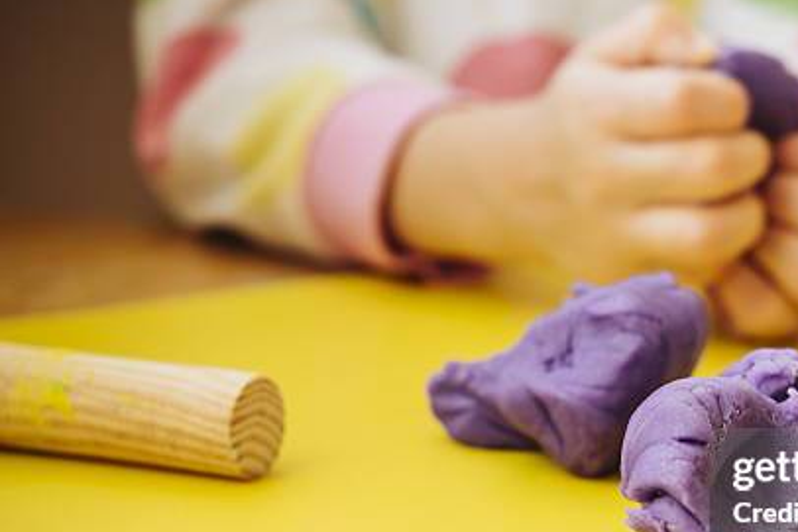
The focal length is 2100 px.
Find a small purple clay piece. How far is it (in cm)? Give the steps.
Location: (576, 373)
Opposite edges: (451, 434), (704, 309)
Size in the image = √((704 − 451)² + (434 − 309)²) = 282 px
Actual size ≈ 5.9 cm
Depth = focal length × actual size ÷ size in the image = 2100 × 5.9 ÷ 282 = 43.9 cm
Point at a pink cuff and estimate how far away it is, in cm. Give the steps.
Location: (366, 173)
Opposite edges: (358, 262), (376, 83)
Size in the image = √((376 − 358)² + (262 − 83)²) = 180 px
Actual size ≈ 5.6 cm
Depth = focal length × actual size ÷ size in the image = 2100 × 5.6 ÷ 180 = 65.3 cm
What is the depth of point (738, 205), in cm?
54.9
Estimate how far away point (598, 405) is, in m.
0.424
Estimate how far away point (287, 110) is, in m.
0.685
